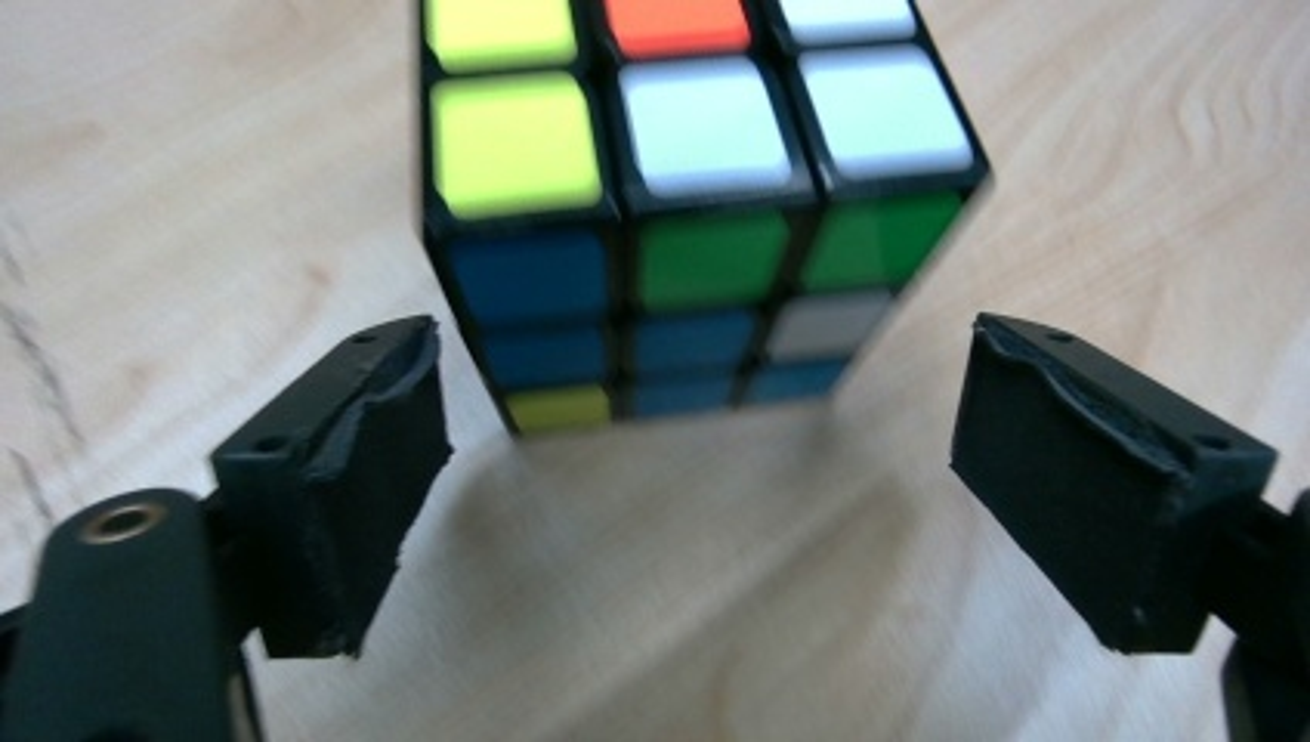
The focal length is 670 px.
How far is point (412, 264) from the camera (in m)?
0.12
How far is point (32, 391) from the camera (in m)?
0.11
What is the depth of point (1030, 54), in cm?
15.2
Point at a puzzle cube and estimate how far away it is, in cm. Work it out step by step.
Pixel: (705, 162)
Endpoints: (424, 216), (956, 216)
Size in the image = 956 − 424 = 532 px
Real size ≈ 5.4 cm
Distance from the camera = focal length × real size / size in the image = 670 × 5.4 / 532 = 6.8 cm
